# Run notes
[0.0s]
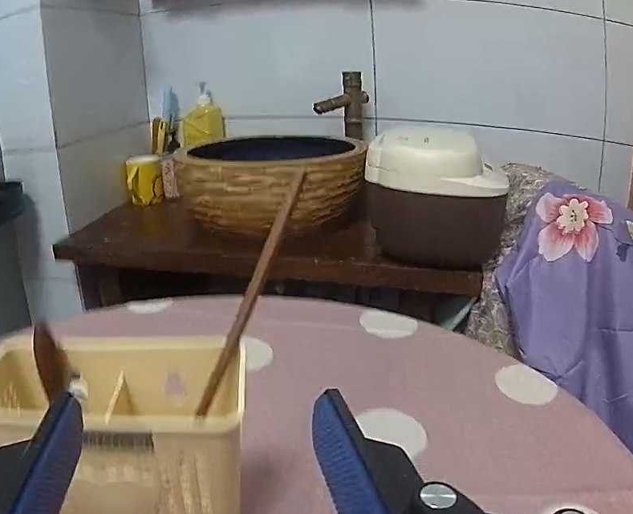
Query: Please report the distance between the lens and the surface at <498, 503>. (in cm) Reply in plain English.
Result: Estimated at 33.2cm.
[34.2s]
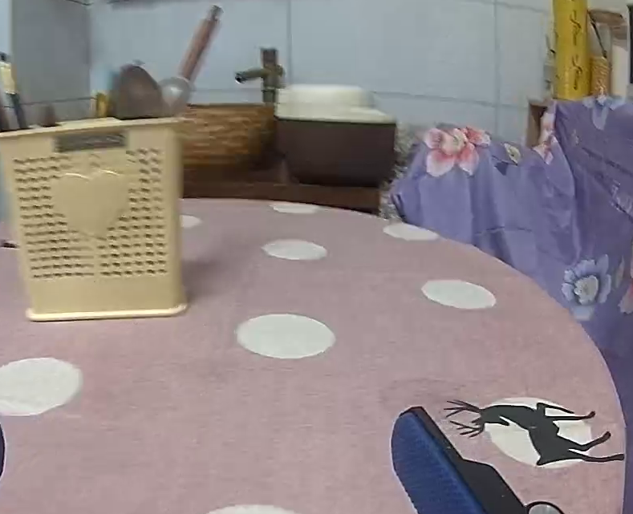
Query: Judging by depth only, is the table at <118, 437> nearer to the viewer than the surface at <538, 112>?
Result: yes
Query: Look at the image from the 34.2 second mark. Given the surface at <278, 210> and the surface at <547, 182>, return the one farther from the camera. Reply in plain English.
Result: That would be the surface at <547, 182>.
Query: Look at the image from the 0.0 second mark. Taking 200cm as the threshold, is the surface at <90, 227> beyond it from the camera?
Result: no
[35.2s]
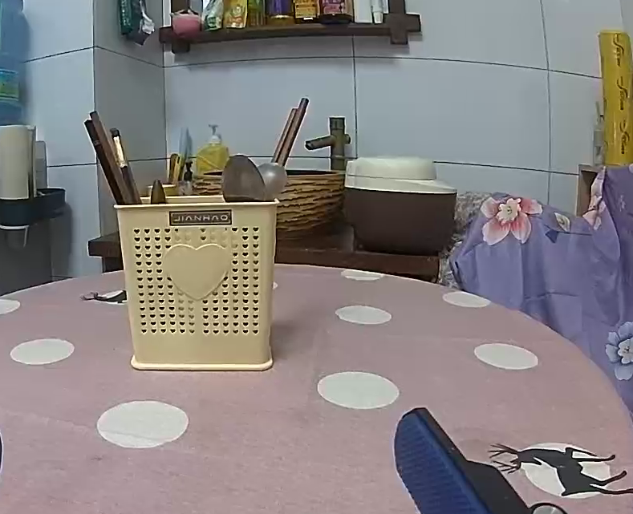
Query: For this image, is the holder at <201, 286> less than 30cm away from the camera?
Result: no
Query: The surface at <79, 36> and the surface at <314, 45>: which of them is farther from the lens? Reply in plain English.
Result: The surface at <314, 45> is the more distant one.
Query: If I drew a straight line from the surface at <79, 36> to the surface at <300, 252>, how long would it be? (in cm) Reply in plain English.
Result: ~76.1cm
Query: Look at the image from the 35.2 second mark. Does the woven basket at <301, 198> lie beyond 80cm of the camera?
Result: yes
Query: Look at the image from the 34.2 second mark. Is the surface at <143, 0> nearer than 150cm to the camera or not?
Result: yes
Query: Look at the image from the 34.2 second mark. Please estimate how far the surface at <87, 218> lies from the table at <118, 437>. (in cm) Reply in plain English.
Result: Best guess: 17.3cm.
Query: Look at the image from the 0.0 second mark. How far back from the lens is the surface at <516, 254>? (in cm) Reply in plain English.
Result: That's 74.4cm.
